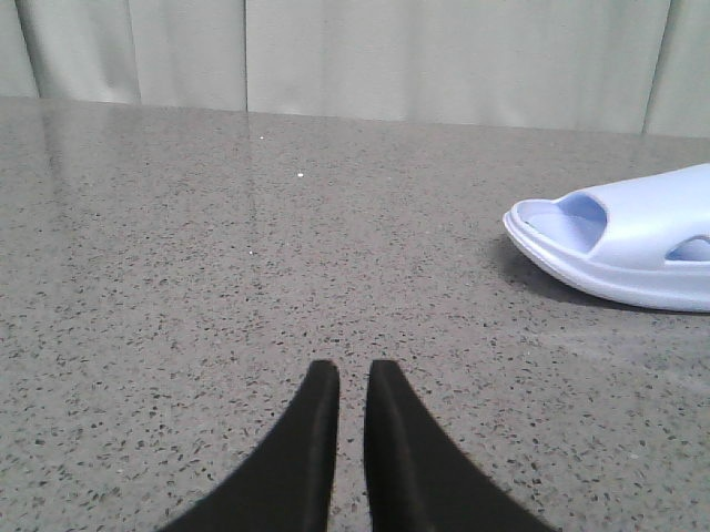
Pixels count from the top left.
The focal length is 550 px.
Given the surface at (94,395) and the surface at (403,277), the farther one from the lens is the surface at (403,277).
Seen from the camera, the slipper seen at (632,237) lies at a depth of 11 in.
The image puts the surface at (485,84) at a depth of 23 in.
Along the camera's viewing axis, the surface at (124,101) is 24 in out.
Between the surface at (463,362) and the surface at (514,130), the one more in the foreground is the surface at (463,362).
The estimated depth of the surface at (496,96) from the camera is 24 in.
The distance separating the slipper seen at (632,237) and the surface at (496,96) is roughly 14 in.
